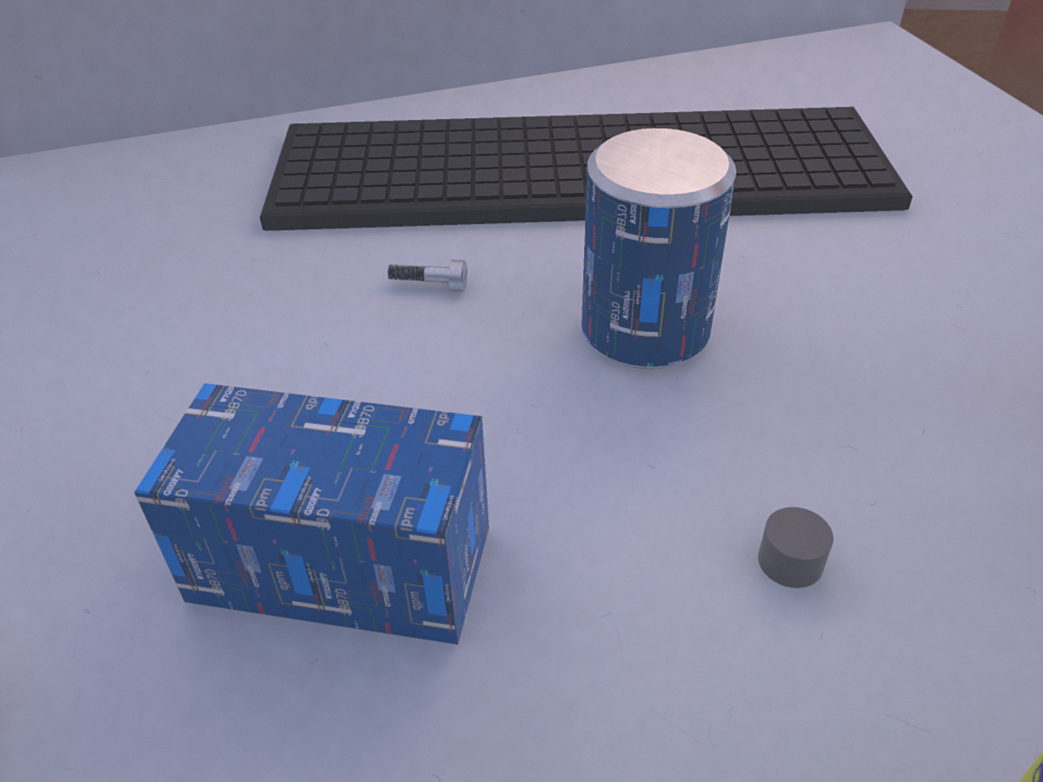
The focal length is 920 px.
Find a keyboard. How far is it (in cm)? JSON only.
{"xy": [554, 166], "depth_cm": 64.7}
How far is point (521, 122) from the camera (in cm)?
69.0
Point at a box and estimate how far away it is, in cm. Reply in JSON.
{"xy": [322, 510], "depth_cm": 34.3}
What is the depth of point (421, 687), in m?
0.37
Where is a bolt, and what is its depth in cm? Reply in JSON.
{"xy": [432, 274], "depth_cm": 55.7}
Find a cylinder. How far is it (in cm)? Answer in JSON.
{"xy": [794, 546], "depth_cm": 39.4}
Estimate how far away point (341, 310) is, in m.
0.55
